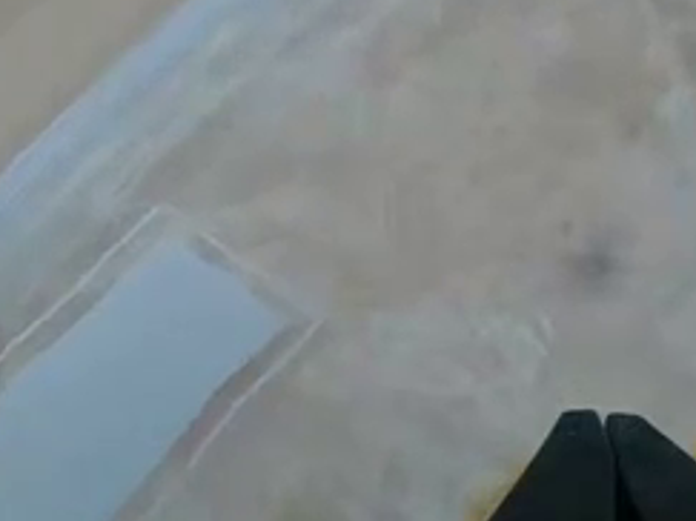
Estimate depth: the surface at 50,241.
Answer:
130 mm
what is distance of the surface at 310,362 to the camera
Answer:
123 mm
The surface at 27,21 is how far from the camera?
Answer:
146 mm
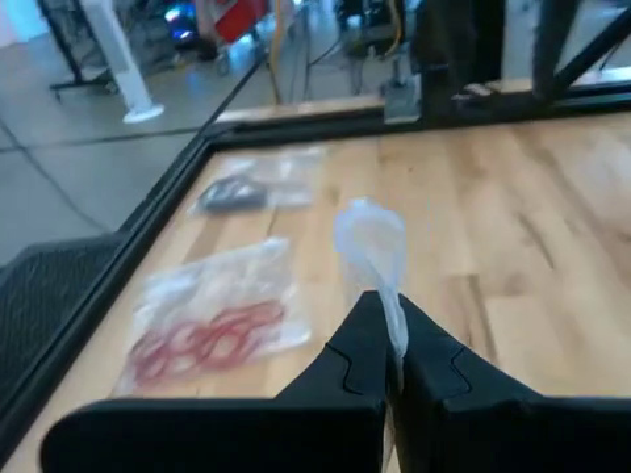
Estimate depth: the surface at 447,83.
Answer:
614 mm
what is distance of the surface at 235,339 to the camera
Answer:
375 mm
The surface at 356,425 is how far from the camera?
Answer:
34 mm
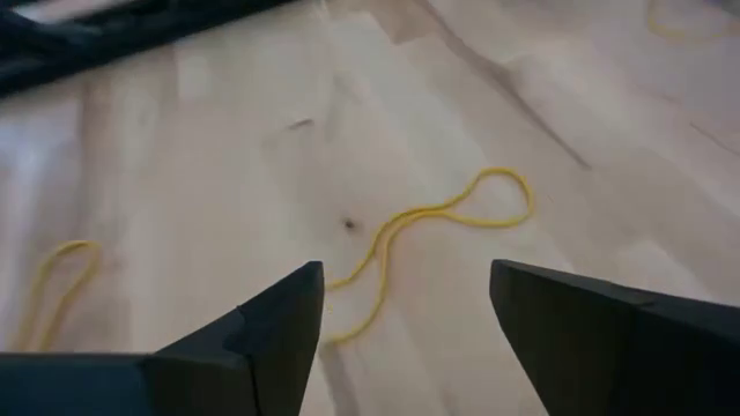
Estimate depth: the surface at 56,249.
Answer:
234 mm
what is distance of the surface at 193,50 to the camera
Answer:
345 mm
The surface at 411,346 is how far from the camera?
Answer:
174 mm
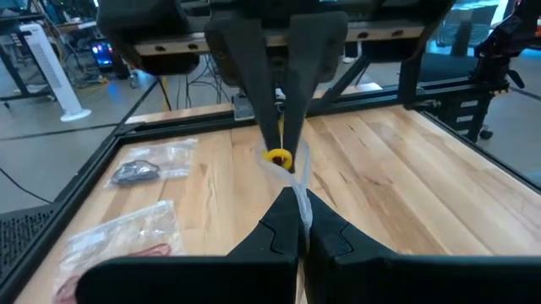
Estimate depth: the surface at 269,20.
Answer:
148 mm
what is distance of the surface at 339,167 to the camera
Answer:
510 mm
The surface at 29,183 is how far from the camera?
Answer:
2047 mm
